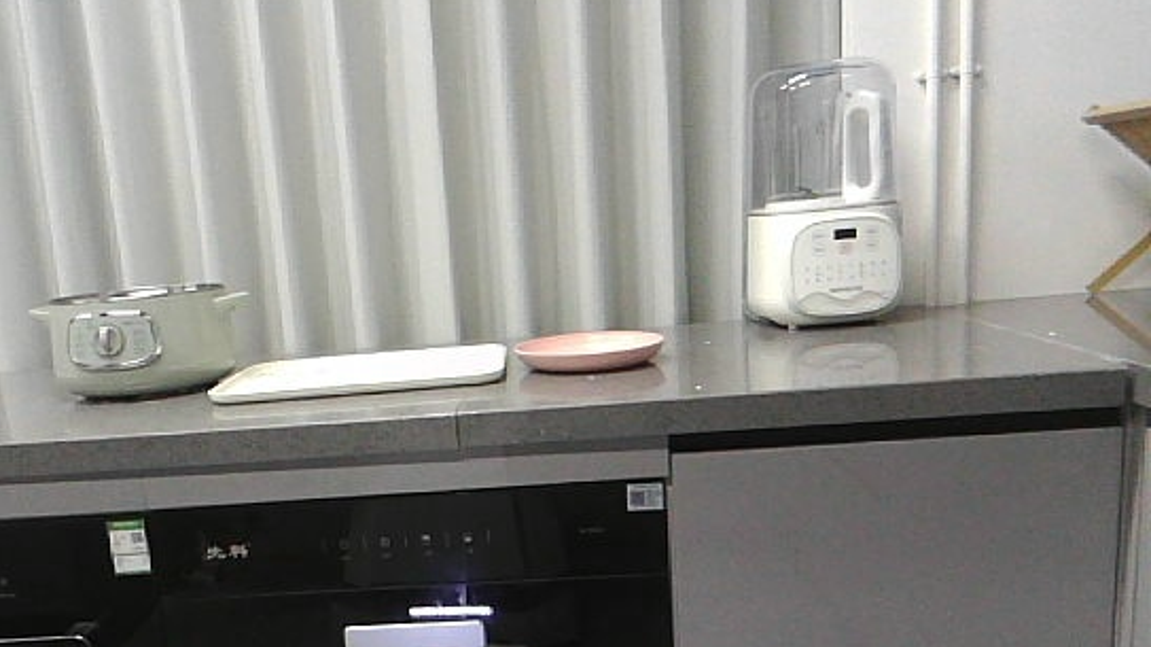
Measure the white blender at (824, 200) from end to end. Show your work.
Actual span ≈ 35.8 cm
Opposite edges: (824, 62), (824, 321)
Span in the image = 321 − 62 = 259 px
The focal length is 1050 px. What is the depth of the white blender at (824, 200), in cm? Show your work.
Distance = focal length × actual span ÷ span in the image = 1050 × 35.8 ÷ 259 = 145.1 cm
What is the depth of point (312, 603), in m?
1.184
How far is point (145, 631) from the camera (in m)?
1.210
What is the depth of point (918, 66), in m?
1.586
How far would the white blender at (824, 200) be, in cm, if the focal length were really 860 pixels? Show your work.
Distance = focal length × actual span ÷ span in the image = 860 × 35.8 ÷ 259 = 118.9 cm
